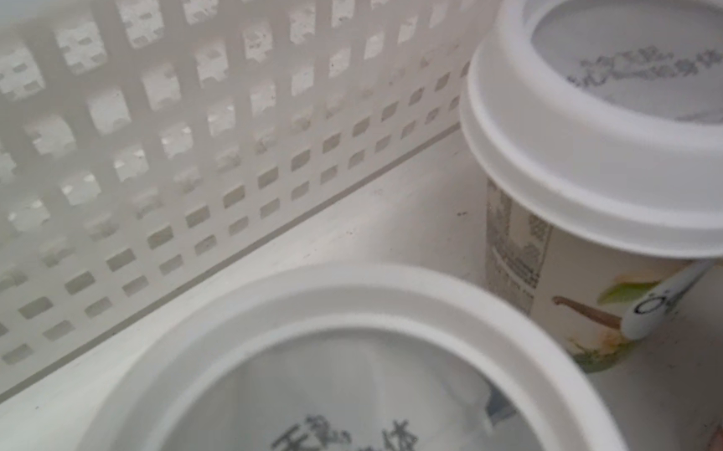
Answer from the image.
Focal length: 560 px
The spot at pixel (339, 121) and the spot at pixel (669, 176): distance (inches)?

3.6in

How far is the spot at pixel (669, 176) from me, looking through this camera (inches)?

3.6in

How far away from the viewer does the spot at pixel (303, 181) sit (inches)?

6.7in

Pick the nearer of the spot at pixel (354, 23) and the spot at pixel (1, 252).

The spot at pixel (1, 252)

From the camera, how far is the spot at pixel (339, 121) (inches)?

6.4in

